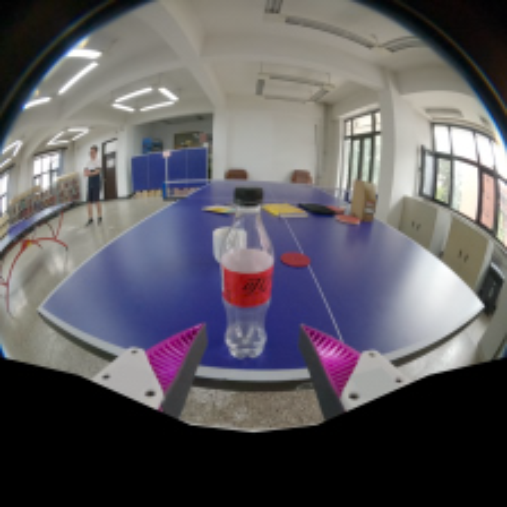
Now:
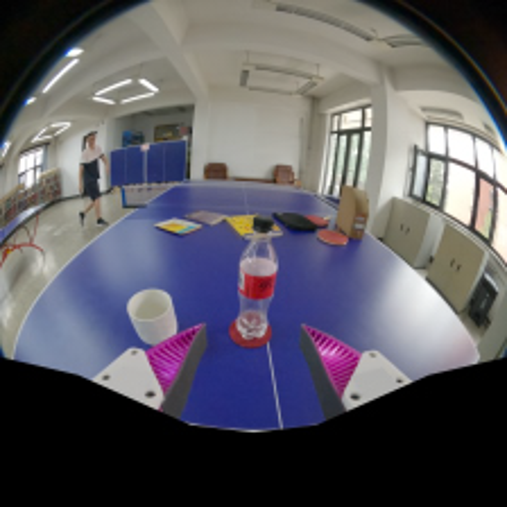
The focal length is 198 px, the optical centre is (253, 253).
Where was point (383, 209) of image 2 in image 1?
[395, 208]
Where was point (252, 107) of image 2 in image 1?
[268, 115]
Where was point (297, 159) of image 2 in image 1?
[314, 164]
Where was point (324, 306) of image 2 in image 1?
[344, 251]
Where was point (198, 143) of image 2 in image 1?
[218, 150]
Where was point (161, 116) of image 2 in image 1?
[180, 124]
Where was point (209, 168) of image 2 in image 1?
[229, 174]
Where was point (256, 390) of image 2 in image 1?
[306, 283]
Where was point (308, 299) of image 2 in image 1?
[332, 247]
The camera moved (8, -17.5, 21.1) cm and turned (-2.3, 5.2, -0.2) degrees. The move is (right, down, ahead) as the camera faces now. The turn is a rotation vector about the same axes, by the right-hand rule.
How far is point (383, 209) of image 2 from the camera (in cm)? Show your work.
In image 1: (395, 208)
Lens distortion: too large to triangulate
Depth by eye ≈ 283.9 cm
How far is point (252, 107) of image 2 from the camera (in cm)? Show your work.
In image 1: (268, 115)
Lens distortion: too large to triangulate
Depth by eye ≈ 514.4 cm
